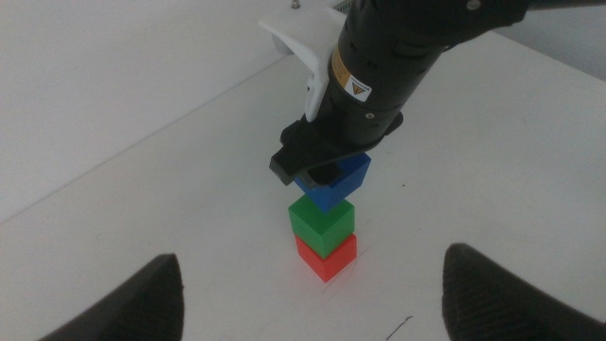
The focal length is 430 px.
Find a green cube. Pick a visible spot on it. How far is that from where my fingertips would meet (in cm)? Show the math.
Where the fingertips would meet: pixel (317, 282), depth ≈ 11.9 cm
Green cube: pixel (323, 228), depth ≈ 43.9 cm
Forward = object depth - fingertip depth = 43.9 - 11.9 = 32.0 cm
Right of the fingertips ≈ 1.7 cm
Down from the fingertips ≈ 2.8 cm
Distance = sqrt(forward^2 + right^2 + down^2) = sqrt(32.0^2 + 1.7^2 + 2.8^2) = 32.2 cm
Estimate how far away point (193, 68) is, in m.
0.682
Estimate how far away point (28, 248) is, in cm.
59.1
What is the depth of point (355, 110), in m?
0.262
